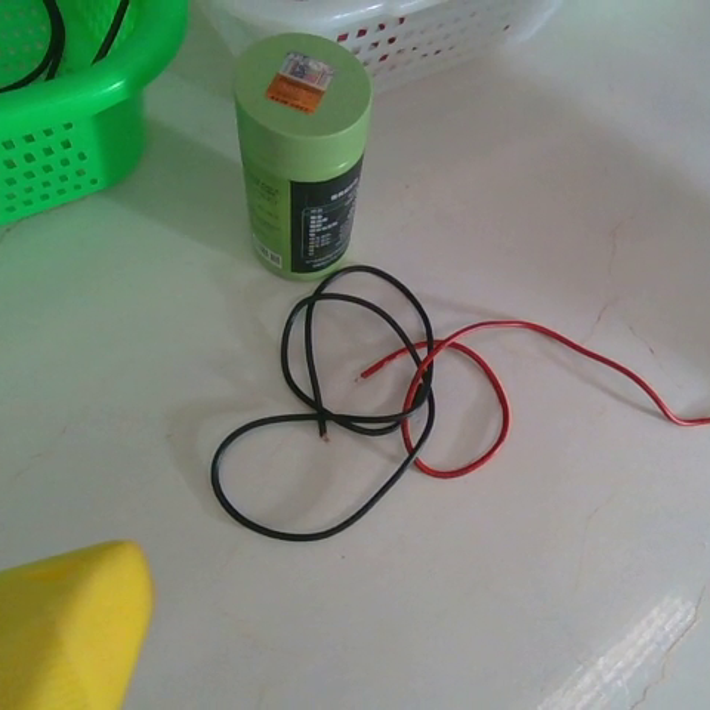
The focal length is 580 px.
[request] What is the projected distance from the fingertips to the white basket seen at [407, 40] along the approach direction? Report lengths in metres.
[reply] approximately 0.259 m
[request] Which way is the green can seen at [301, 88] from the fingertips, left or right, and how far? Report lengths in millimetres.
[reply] left by 46 mm
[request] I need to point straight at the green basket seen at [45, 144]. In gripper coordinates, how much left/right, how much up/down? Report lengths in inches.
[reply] left by 5.9 in, then up by 1.9 in
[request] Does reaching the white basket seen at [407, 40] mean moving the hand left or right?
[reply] left
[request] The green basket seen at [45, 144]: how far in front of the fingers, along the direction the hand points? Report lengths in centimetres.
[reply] approximately 16.8 cm
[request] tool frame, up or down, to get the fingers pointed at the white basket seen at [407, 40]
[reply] up
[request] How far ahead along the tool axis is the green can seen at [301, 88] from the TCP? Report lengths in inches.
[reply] approximately 6.1 in
